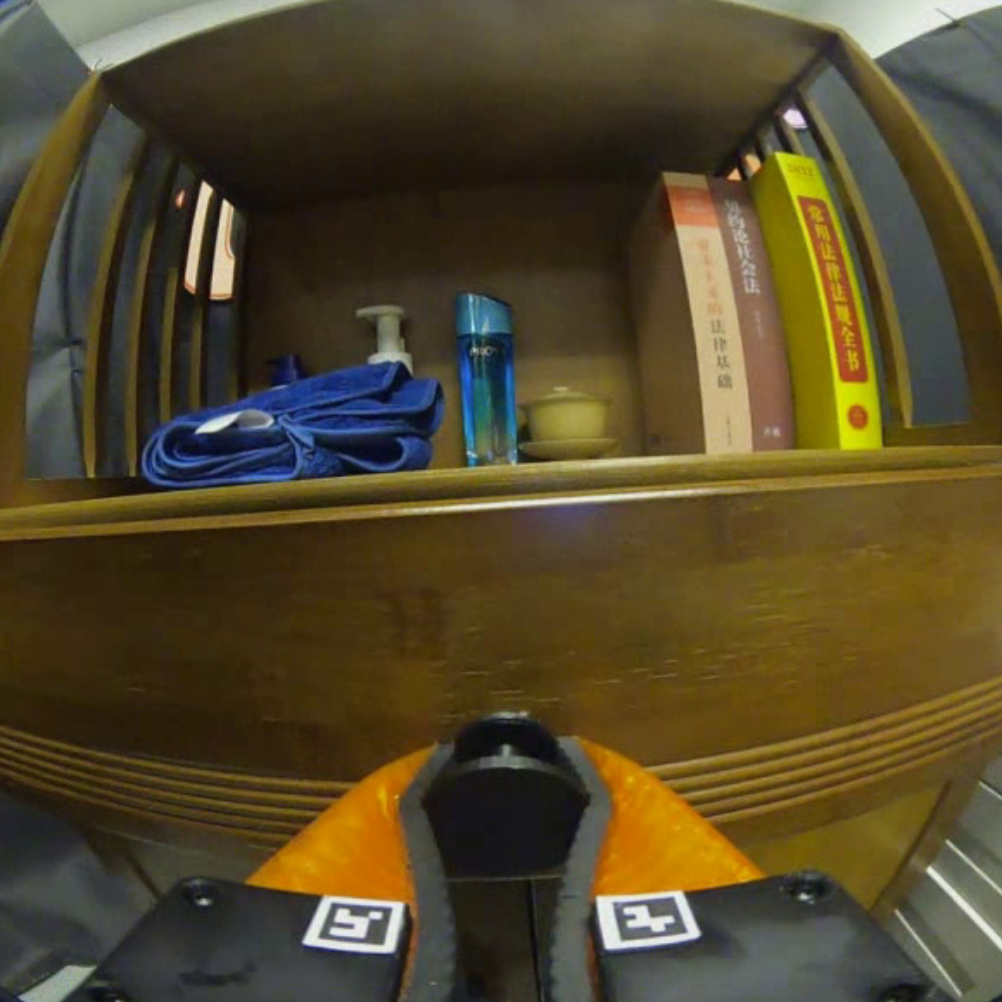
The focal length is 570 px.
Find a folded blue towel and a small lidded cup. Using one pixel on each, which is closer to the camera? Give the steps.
Folded blue towel: pixel (294, 431), depth ≈ 33.7 cm
Small lidded cup: pixel (567, 415), depth ≈ 51.8 cm
Depths: 33.7 < 51.8
Closer: folded blue towel
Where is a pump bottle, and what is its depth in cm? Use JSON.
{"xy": [386, 337], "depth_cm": 57.0}
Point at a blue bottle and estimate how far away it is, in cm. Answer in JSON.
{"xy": [486, 374], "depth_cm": 54.9}
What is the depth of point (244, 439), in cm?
34.4
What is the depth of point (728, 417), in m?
0.422
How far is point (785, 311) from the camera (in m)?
0.399
